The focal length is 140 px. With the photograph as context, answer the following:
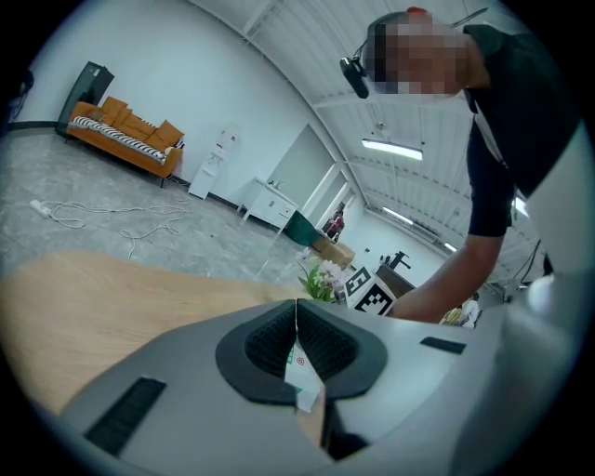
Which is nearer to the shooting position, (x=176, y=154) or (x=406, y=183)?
(x=176, y=154)

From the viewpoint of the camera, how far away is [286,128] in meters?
2.499

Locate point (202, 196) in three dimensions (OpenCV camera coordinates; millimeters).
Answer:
(-1528, -598, 2000)

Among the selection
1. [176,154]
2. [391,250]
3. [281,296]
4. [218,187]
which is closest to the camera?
[281,296]

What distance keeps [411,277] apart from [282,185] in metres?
5.179

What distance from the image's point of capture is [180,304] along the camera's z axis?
20.5 centimetres

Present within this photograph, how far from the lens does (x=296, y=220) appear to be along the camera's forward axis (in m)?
3.387

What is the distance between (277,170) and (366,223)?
13.844 ft

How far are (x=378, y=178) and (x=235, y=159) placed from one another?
3.879 metres

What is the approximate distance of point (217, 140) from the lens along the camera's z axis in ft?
5.806

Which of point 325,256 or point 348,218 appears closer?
point 325,256

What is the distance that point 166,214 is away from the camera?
106.9 cm

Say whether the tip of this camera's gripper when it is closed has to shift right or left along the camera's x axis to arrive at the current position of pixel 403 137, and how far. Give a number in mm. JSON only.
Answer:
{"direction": "right", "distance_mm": 1928}

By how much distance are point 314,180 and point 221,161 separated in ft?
8.334

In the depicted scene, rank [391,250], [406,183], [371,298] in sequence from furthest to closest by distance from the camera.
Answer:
[391,250] > [406,183] > [371,298]

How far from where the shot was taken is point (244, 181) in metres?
2.619

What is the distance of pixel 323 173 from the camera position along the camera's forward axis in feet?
12.555

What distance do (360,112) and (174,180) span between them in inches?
139.38

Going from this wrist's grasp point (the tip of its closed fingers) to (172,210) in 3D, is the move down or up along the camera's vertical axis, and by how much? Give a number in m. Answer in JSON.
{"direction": "up", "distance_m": 0.292}

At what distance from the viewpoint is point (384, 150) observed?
2.076m

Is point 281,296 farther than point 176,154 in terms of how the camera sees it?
No

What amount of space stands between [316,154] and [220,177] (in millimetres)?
2393

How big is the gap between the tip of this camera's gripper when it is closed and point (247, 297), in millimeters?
303

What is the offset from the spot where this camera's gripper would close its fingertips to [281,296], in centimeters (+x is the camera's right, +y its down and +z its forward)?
(-5.6, 15.9, 33.4)

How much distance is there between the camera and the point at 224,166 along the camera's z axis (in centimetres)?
224.3

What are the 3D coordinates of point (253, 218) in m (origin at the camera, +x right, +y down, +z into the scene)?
(-0.940, -0.337, 3.022)

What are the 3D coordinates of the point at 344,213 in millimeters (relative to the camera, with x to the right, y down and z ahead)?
(1857, -753, 5101)
